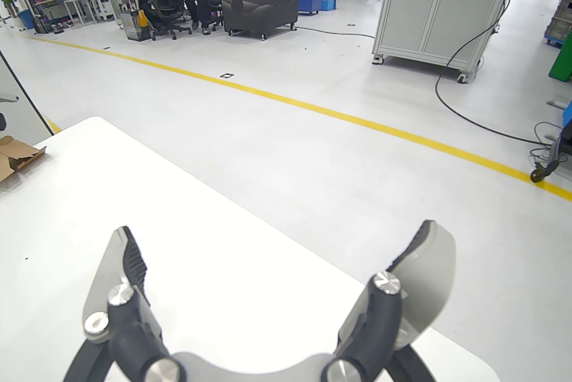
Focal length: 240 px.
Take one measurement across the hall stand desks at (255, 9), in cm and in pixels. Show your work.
Real span: about 91.0 cm
Edges: (222, 13), (297, 6)
Span in pixels = sqrt((297 - 222)^2 + (13 - 6)^2) = 75 px
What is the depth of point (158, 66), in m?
2.586
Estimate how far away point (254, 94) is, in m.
2.091
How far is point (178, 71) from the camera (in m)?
2.466
